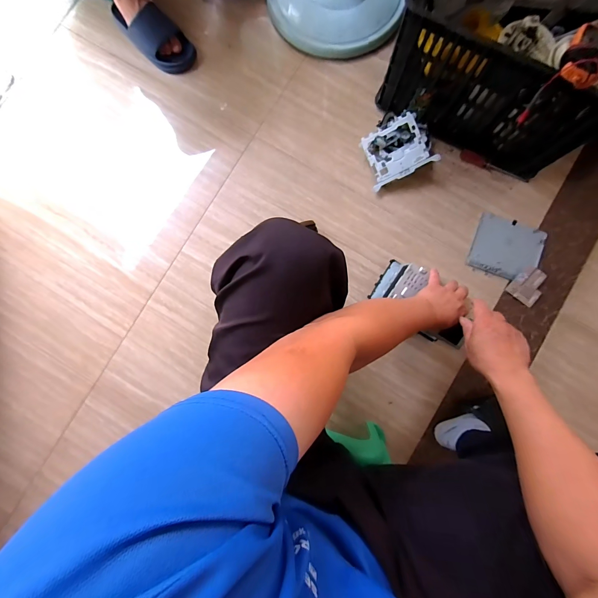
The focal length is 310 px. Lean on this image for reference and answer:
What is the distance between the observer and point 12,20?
0.960 m

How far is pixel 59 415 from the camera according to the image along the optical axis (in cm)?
81.4

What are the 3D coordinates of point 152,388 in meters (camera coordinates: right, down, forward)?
(-0.382, 0.234, 0.806)

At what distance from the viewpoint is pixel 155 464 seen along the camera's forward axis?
0.557 feet

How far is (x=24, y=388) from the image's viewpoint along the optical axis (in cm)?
83.0

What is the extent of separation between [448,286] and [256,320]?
1.327ft

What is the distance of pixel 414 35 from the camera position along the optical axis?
2.087 ft

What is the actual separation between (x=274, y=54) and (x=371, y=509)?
112.3cm

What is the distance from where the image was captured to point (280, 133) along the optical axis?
873 millimetres

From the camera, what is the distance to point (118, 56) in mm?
907

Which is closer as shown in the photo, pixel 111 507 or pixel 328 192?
pixel 111 507

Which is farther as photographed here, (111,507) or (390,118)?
(390,118)

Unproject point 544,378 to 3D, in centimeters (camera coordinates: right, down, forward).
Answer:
(63.5, 20.5, 79.7)

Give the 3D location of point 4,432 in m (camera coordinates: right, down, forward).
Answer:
(-0.780, 0.352, 0.816)

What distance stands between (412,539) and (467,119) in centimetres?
88.5

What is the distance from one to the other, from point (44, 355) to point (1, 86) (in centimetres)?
81.9

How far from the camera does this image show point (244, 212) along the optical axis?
85.5 centimetres

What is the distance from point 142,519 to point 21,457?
99.3cm

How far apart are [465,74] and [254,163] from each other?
0.532 metres

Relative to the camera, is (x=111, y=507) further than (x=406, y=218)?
No

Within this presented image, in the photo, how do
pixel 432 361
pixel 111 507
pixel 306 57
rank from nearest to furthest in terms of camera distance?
1. pixel 111 507
2. pixel 432 361
3. pixel 306 57

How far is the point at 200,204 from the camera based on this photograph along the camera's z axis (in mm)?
859

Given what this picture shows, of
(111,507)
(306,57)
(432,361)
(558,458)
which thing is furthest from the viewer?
(306,57)
